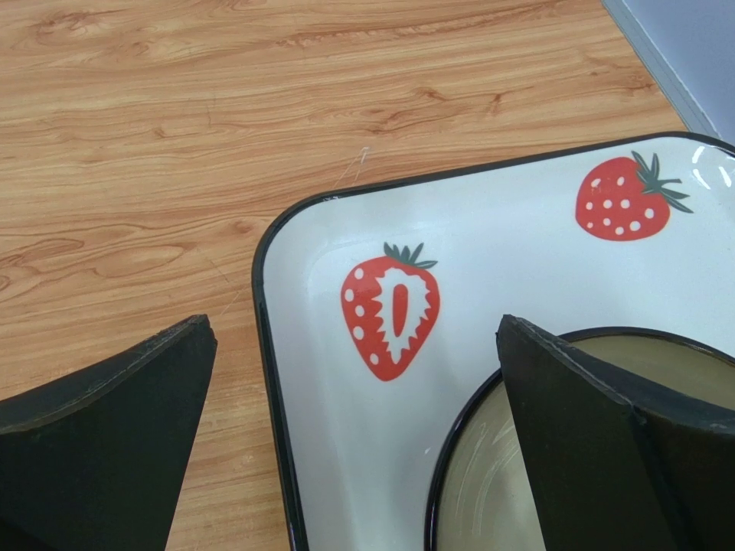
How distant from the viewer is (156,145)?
0.902 ft

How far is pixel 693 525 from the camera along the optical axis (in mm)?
66

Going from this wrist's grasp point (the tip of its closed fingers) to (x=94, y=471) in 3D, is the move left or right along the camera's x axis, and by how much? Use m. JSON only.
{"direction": "left", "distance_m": 0.043}

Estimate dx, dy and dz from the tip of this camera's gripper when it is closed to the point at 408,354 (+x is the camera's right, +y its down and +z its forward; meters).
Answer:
(0.022, 0.018, 0.069)

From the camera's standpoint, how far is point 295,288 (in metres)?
0.228

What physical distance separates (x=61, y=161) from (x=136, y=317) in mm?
111

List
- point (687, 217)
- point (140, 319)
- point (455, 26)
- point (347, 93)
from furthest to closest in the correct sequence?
1. point (455, 26)
2. point (347, 93)
3. point (687, 217)
4. point (140, 319)

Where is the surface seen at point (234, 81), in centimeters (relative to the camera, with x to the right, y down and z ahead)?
(-8.2, -11.9, 29.9)

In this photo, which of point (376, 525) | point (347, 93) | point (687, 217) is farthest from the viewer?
point (347, 93)

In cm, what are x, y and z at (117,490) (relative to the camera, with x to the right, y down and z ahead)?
(-4.7, 4.0, 9.0)

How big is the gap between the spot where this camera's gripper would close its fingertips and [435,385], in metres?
0.078

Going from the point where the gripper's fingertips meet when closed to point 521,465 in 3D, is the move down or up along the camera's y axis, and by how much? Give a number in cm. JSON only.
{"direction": "down", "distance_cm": 3.8}

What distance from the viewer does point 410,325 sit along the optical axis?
0.226m

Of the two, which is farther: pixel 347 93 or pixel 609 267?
pixel 347 93

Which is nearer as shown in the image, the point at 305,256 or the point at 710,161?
the point at 305,256

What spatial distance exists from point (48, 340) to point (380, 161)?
0.615 feet

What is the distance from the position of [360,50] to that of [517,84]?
0.330 ft

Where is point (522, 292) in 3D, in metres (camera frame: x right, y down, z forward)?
(0.073, 0.008, 0.235)

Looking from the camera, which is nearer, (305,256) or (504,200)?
(305,256)

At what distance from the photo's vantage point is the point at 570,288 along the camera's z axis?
9.30 inches

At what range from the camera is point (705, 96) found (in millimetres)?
309

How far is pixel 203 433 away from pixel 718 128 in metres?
0.337

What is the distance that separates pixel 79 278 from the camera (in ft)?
0.775

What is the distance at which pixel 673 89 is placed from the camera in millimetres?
307

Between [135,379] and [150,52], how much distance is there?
282mm

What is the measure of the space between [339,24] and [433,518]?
0.998 ft

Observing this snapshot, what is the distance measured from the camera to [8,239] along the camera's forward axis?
9.64 inches
